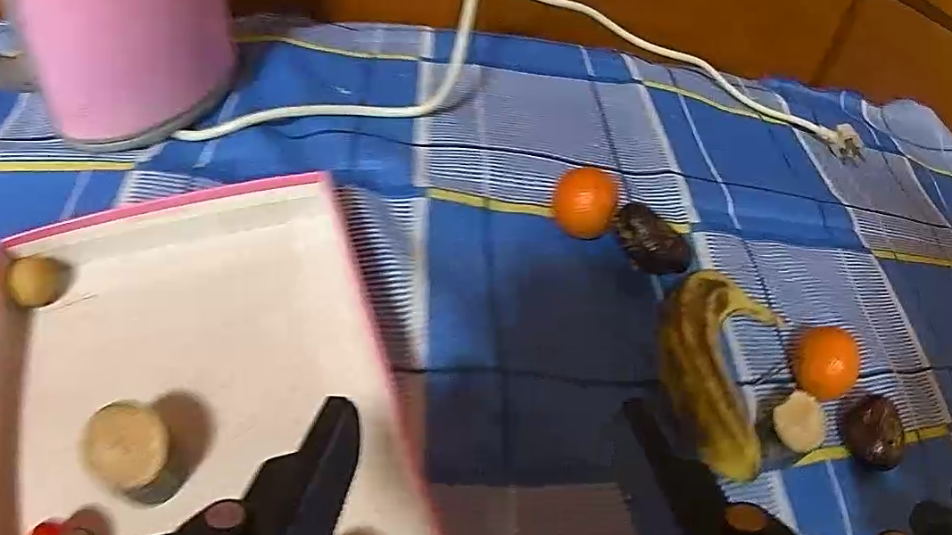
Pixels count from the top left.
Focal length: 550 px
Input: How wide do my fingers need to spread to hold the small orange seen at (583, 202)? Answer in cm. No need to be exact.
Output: I'd estimate 3cm.
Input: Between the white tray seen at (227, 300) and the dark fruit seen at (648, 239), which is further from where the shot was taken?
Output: The dark fruit lies farther out.
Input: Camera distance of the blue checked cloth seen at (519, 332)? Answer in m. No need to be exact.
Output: Approximately 0.26m.
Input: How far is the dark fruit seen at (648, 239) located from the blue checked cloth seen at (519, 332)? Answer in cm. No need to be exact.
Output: About 9cm.
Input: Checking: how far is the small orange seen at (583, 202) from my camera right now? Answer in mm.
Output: The small orange seen at (583, 202) sits about 287mm away.
